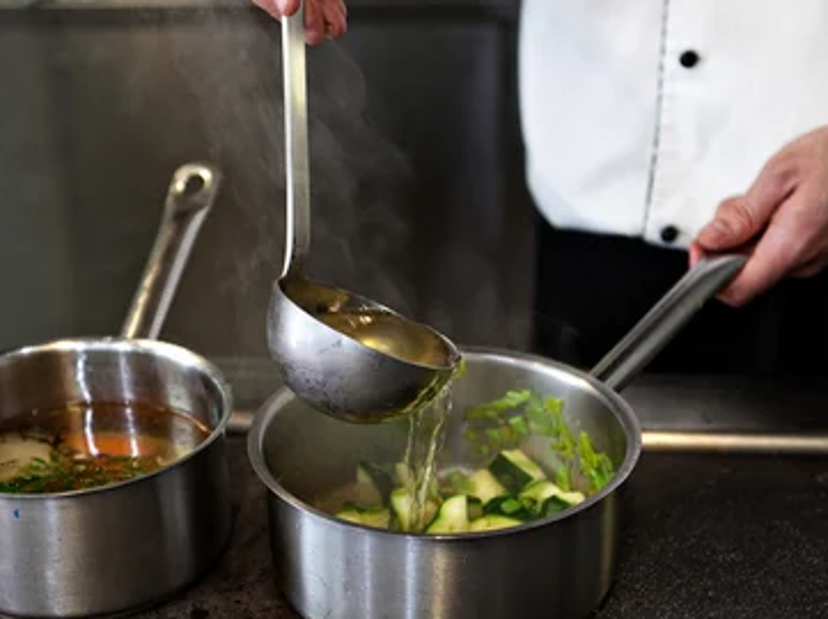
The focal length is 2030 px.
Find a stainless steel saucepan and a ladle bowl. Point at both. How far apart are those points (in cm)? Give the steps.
Stainless steel saucepan: pixel (459, 565), depth ≈ 95.0 cm
Ladle bowl: pixel (354, 351), depth ≈ 99.5 cm
Gap in the image plane ≈ 11.3 cm
Depth gap = 99.5 − 95.0 = 4.5 cm
Total distance = √(gap in the image plane² + depth gap²) = √(11.3² + 4.5²) = 12.2 cm
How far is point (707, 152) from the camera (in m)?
1.349
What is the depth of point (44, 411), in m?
1.125
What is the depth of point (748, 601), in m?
1.038
